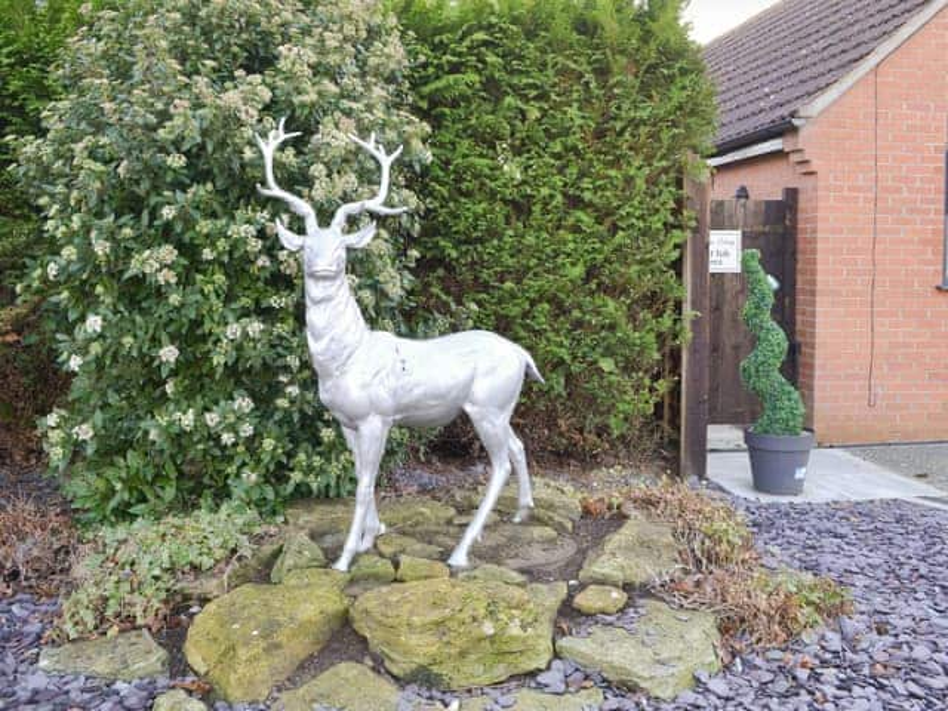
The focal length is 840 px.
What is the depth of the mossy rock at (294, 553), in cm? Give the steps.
Edges: (269, 575), (325, 556)
Actual size ≈ 26.6 cm
Apparent size = √((325 − 269)² + (575 − 556)²) = 59 px
Distance = focal length × actual size / apparent size = 840 × 26.6 / 59 = 378.7 cm
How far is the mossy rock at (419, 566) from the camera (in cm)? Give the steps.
Edges: (396, 567), (450, 573)
Actual size ≈ 23.4 cm
Apparent size = √((450 − 396)² + (573 − 567)²) = 54 px
Distance = focal length × actual size / apparent size = 840 × 23.4 / 54 = 364.0 cm
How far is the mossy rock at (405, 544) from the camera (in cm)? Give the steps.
Edges: (374, 545), (443, 549)
Actual size ≈ 32.6 cm
Apparent size = √((443 − 374)² + (549 − 545)²) = 69 px
Distance = focal length × actual size / apparent size = 840 × 32.6 / 69 = 396.9 cm
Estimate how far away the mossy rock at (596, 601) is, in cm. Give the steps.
Edges: (572, 599), (628, 599)
Actual size ≈ 23.4 cm
Apparent size = 628 − 572 = 56 px
Distance = focal length × actual size / apparent size = 840 × 23.4 / 56 = 351.0 cm
